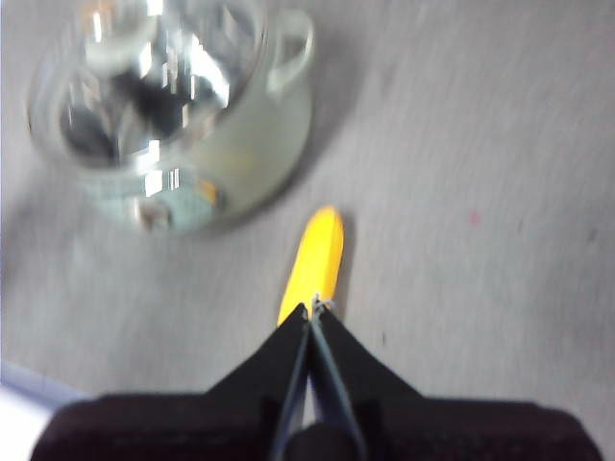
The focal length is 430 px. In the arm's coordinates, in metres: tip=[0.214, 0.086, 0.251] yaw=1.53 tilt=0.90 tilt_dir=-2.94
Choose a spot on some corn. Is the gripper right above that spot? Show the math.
Corn: pixel (315, 260)
Going straight down, the gripper lands at: (399, 404)
Gap right in the picture ~ -0.057 m
Gap up in the picture ~ 0.111 m
Picture right, in the arm's axes = (cos(yaw), sin(yaw)) = (cos(1.53), sin(1.53)) = (0.041, 0.999)
Picture up, in the arm's axes = (-sin(yaw), cos(yaw)) = (-0.999, 0.041)
Move = gap right * picture right + gap up * picture up = -0.057 * (0.041, 0.999) + 0.111 * (-0.999, 0.041) = (-0.113, -0.052) m
Target = tip + move = (0.214, 0.086) + (-0.113, -0.052) = (0.101, 0.034) m
Length of the move = sqrt((-0.113)**2 + (-0.052)**2) = 0.124 m
Lined up (within 0.02 m)? 0.124 >= 0.02, so no
